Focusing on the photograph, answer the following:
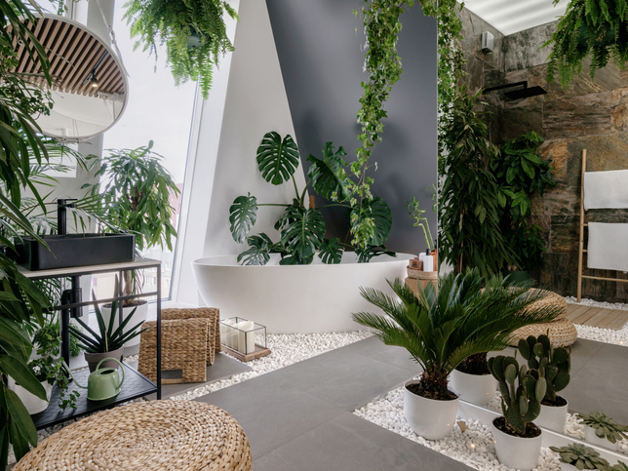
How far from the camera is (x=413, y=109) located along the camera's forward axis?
3654mm

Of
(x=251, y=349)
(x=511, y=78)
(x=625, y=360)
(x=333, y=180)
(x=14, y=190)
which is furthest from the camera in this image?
(x=333, y=180)

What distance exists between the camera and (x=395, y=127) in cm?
386

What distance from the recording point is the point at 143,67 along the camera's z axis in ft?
12.0

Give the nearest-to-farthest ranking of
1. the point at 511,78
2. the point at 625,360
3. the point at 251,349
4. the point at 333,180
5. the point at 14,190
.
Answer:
the point at 14,190 < the point at 625,360 < the point at 511,78 < the point at 251,349 < the point at 333,180

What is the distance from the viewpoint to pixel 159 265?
2001 millimetres

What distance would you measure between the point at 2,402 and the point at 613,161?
2.28 m

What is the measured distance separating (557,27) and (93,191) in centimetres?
298

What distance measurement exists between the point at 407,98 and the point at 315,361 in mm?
2430

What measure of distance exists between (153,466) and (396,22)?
222cm

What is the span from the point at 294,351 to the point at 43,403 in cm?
160

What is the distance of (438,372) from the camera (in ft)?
6.08

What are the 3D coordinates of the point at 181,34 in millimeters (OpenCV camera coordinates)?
(-778, -1181, 2335)

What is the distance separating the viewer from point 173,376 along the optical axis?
241cm

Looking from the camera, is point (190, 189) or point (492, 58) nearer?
point (492, 58)

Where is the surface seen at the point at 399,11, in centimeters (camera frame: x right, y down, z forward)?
(44, -117, 209)

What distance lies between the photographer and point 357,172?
8.70 ft

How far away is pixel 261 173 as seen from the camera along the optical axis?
432cm

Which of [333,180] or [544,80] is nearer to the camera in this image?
[544,80]

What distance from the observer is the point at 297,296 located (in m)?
3.25

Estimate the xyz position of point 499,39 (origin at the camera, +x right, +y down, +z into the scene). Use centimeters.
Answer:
(90, -95, 196)

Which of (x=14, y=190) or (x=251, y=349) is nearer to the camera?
(x=14, y=190)

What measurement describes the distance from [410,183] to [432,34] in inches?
53.1
